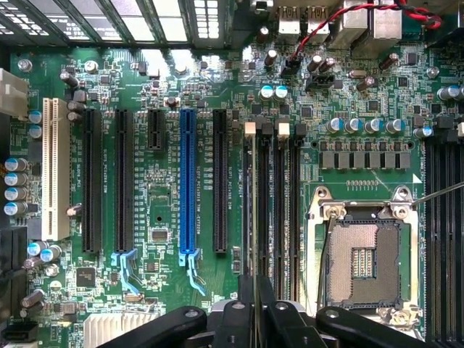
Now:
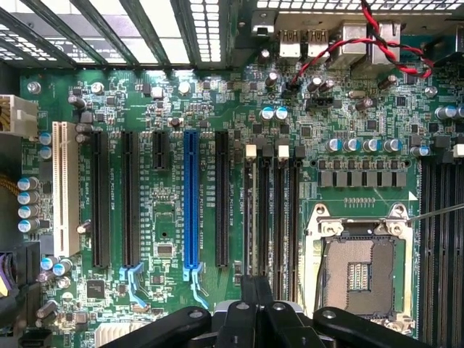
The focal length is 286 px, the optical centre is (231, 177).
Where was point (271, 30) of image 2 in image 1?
[270, 4]
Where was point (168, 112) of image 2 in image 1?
[164, 91]
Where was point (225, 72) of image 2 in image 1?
[223, 51]
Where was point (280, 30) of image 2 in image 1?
[279, 6]
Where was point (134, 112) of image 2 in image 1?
[129, 91]
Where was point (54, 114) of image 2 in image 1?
[45, 93]
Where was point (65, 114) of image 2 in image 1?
[57, 93]
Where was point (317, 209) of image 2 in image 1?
[319, 192]
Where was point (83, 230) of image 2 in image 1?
[73, 212]
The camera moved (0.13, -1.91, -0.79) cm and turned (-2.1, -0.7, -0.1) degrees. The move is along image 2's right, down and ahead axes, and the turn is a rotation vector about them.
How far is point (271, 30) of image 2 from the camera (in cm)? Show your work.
Same point in image 1: (270, 4)
Lens distortion: small
Corrected for the turn = (270, 4) rotated by (2.1, 0.7, 0.1) degrees = (275, -11)
Disparity in y = -11 - 30 = -41 px
Pixels from centre = -11 - 177 = -188 px
Depth = (focal length · move down - pixels from centre · move ahead) / disparity = (286 · (-1.91) - (-188) · (-0.79)) / (-41) = (-546.26 - 148.52) / (-41) = -694.78 / (-41) = 16.9 cm
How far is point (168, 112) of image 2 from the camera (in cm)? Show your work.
Same point in image 1: (164, 91)
Lens distortion: small
Corrected for the turn = (164, 91) rotated by (2.1, 0.7, 0.1) degrees = (167, 80)
Disparity in y = 80 - 112 = -32 px
Pixels from centre = 80 - 177 = -97 px
Depth = (focal length · move down - pixels from centre · move ahead) / disparity = (286 · (-1.91) - (-97) · (-0.79)) / (-32) = (-546.26 - 76.63) / (-32) = -622.89 / (-32) = 19.5 cm
